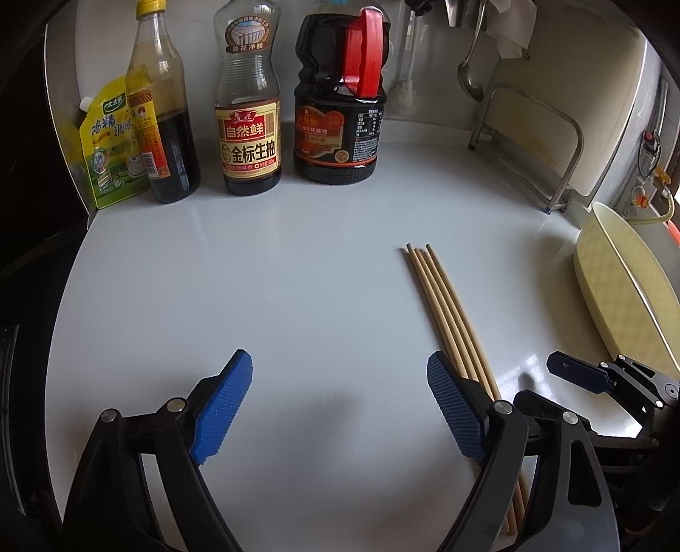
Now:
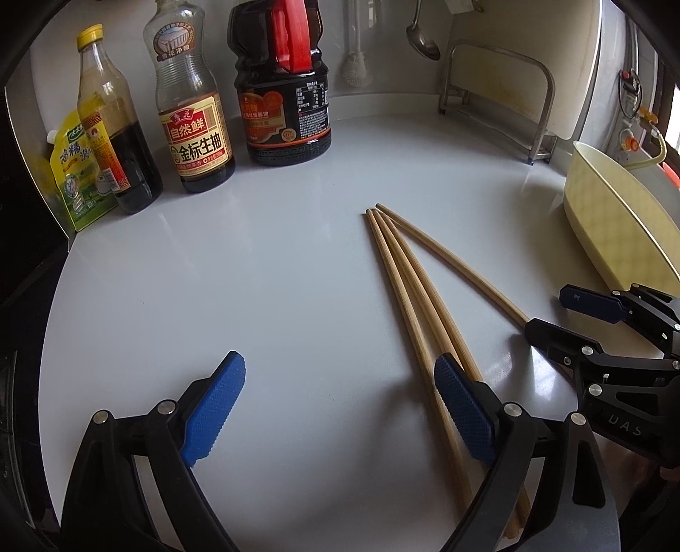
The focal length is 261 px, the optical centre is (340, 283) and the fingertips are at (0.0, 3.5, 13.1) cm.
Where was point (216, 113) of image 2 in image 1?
[276, 120]
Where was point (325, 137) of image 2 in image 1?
[372, 163]
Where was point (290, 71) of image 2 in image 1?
[355, 94]
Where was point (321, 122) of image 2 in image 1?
[372, 149]
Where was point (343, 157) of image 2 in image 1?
[386, 185]
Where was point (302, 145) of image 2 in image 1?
[351, 168]
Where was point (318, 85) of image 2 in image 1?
[378, 114]
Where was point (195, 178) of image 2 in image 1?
[242, 181]
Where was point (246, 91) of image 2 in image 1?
[308, 104]
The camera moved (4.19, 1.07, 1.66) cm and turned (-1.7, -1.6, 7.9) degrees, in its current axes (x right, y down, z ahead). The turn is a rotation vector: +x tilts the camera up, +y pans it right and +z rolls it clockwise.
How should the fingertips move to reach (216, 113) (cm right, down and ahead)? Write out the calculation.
Same point in image 1: (276, 120)
Lens distortion: too large to triangulate
Depth ≈ 19.2 cm
Right of the camera ≈ -11.9 cm
Down from the camera ≈ -16.5 cm
Offset = (right, down, depth) − fingertips = (-11.9, -16.5, 19.2) − (0.0, 3.5, 13.1) = (-11.9, -20.0, 6.1) cm
Between the fingers? no
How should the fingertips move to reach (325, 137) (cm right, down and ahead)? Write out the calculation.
Same point in image 1: (372, 163)
Lens distortion: too large to triangulate
Depth ≈ 26.1 cm
Right of the camera ≈ -1.6 cm
Down from the camera ≈ -16.5 cm
Offset = (right, down, depth) − fingertips = (-1.6, -16.5, 26.1) − (0.0, 3.5, 13.1) = (-1.6, -20.0, 13.0) cm
Between the fingers? no
